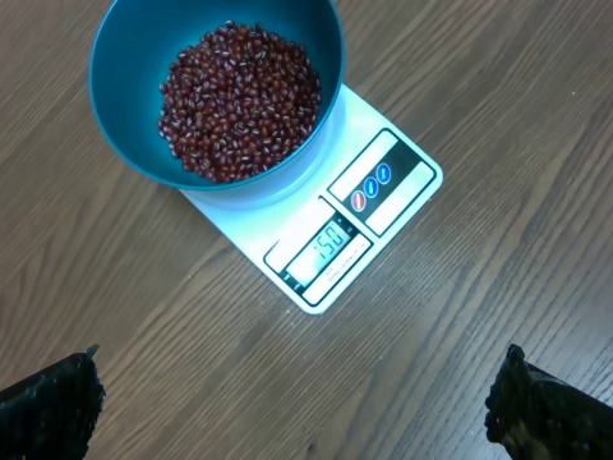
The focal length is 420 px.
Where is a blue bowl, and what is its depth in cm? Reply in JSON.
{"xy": [150, 27], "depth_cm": 30.1}
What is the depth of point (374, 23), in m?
0.360
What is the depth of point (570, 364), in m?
0.301
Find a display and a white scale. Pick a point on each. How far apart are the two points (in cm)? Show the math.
Display: pixel (331, 240), depth ~ 32.0 cm
White scale: pixel (314, 219), depth ~ 32.1 cm
Difference in the image plane ~ 2.1 cm
Depth difference = 32.1 - 32.0 = 0.1 cm
Distance = sqrt(difference in the image plane**2 + depth difference**2) = sqrt(2.1**2 + 0.1**2) = 2.1 cm
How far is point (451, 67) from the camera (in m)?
0.345
